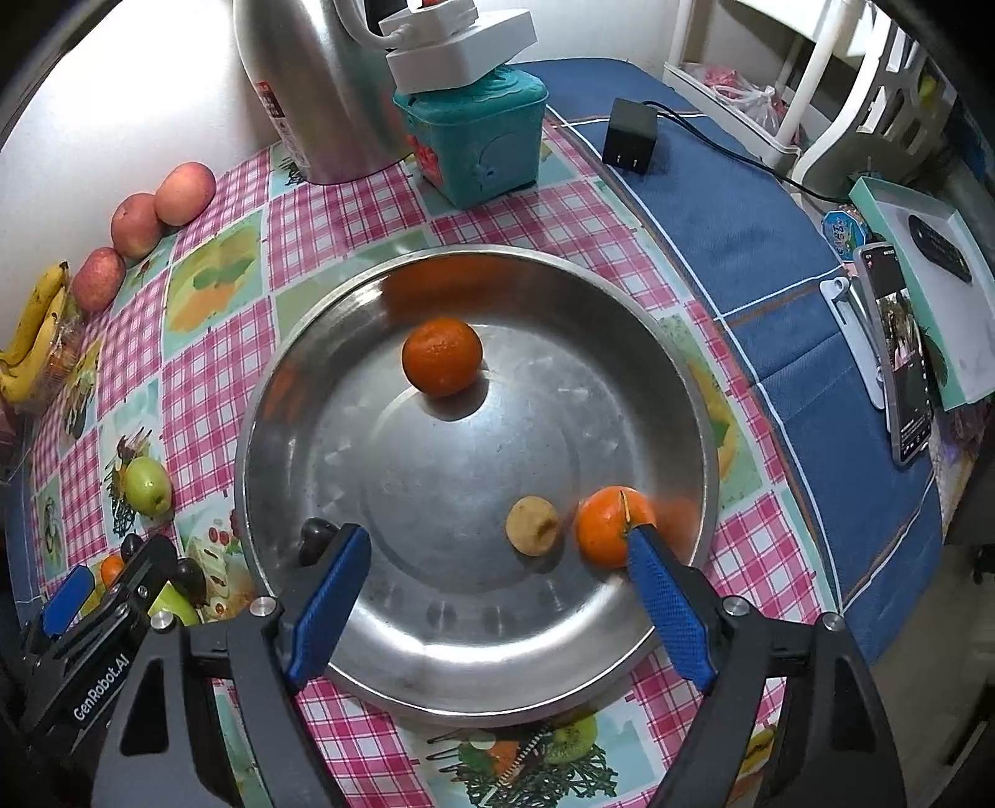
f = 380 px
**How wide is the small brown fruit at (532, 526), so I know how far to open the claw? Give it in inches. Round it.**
1 inch

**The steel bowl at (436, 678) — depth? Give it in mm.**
154 millimetres

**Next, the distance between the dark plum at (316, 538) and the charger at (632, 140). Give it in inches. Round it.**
13 inches

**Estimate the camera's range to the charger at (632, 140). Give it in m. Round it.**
0.21 metres

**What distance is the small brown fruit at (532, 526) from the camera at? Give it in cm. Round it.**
16 centimetres

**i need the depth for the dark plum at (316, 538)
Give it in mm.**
167 millimetres

